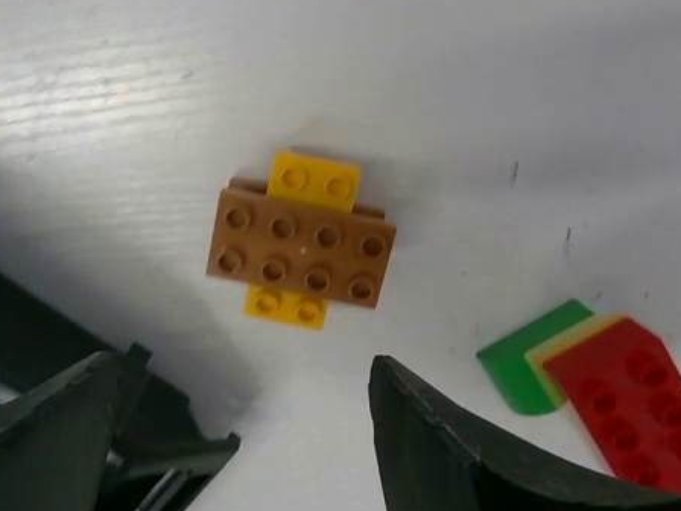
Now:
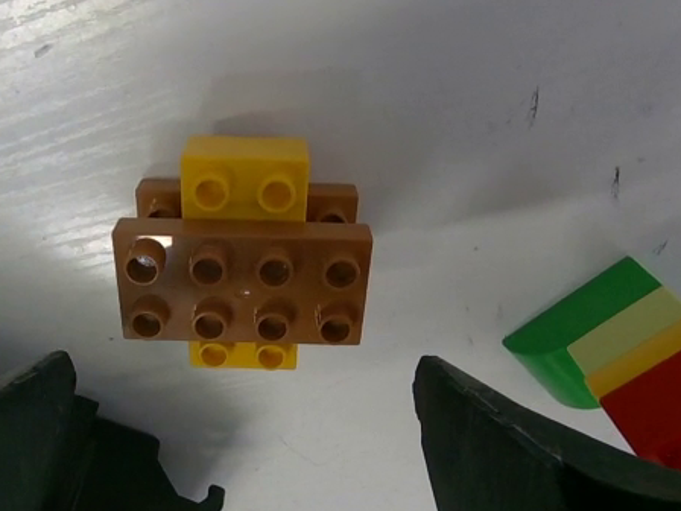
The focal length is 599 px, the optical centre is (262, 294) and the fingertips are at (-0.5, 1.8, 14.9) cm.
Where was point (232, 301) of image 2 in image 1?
[292, 256]
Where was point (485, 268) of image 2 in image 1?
[469, 291]
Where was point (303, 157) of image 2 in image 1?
[357, 170]
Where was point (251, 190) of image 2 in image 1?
[320, 181]
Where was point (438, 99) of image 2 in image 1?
[450, 158]
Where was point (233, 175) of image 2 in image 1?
[309, 170]
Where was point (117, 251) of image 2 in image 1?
[221, 205]
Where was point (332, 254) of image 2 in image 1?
[368, 232]
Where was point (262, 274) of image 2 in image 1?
[318, 237]
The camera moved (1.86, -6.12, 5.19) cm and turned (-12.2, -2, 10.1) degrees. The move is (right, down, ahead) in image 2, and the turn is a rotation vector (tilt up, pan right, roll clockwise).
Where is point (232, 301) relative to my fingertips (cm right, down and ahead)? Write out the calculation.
Match in image 1: (292, 256)
Lens distortion: small
With the camera's turn undone = (292, 256) rotated by (12.2, 2, -10.1) degrees = (296, 118)
Parallax in y = 118 - 301 = -183 px
Pixels from centre = 118 - 294 = -176 px
Depth = (focal length · move down - pixels from centre · move ahead) / parallax = (599 · (-6.12) - (-176) · 5.19) / (-183) = (-3665.88 - (-913.44)) / (-183) = -2752.44 / (-183) = 15.0 cm
Right of the camera = (x - centre x) · depth / focal length = (232 - 262) · 15.0 / 599 = -0.8 cm
Down from the camera = (y - centre y) · depth / focal length = (301 - 294) · 15.0 / 599 = 0.2 cm
Offset = (right, down, depth) - fingertips = (-0.8, 0.2, 15.0) - (-0.5, 1.8, 14.9) = (-0.3, -1.6, 0.1) cm
Is that point where the fingertips would close? maybe
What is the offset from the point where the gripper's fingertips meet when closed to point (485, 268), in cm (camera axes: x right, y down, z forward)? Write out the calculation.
Match in image 1: (469, 291)
Lens distortion: small
With the camera's turn undone = (469, 291) rotated by (12.2, 2, -10.1) degrees = (484, 121)
Parallax in y = 121 - 268 = -147 px
Pixels from centre = 121 - 294 = -173 px
Depth = (focal length · move down - pixels from centre · move ahead) / parallax = (599 · (-6.12) - (-173) · 5.19) / (-147) = (-3665.88 - (-897.87)) / (-147) = -2768.01 / (-147) = 18.8 cm
Right of the camera = (x - centre x) · depth / focal length = (485 - 262) · 18.8 / 599 = 7.0 cm
Down from the camera = (y - centre y) · depth / focal length = (268 - 294) · 18.8 / 599 = -0.8 cm
Offset = (right, down, depth) - fingertips = (7.0, -0.8, 18.8) - (-0.5, 1.8, 14.9) = (7.5, -2.6, 3.9) cm
Is that point where the fingertips would close? no
